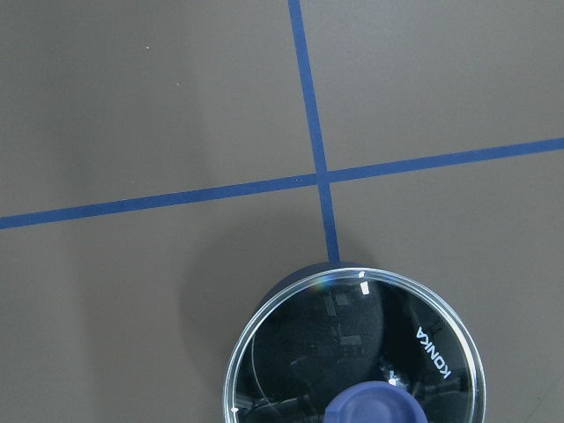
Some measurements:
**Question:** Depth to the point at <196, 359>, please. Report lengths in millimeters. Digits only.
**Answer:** 358

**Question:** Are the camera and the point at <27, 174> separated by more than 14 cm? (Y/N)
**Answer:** Y

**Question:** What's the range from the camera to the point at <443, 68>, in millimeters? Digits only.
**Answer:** 360

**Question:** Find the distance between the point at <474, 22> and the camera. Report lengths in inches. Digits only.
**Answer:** 14.2

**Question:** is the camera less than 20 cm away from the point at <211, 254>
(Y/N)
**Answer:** N

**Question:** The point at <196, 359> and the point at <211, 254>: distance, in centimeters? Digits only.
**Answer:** 9.3

